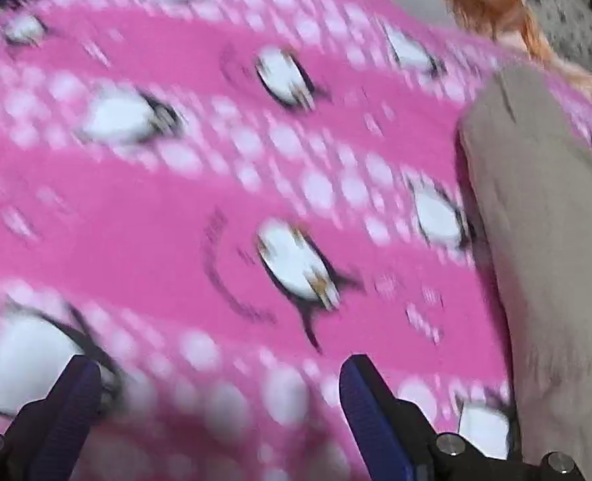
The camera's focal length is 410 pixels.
The depth of the spot at column 228, row 41 is 9.4 inches.
From the camera's viewpoint, the closer of the spot at column 541, row 287 and the spot at column 37, row 211 is the spot at column 37, row 211.
Of the spot at column 244, row 91 and the spot at column 390, row 326, the more remote from the camera is the spot at column 244, row 91.
The spot at column 540, row 305 appears at a camera distance of 7.2 inches.
The distance of the spot at column 228, row 41 from the spot at column 37, row 211 is about 6.3 inches.
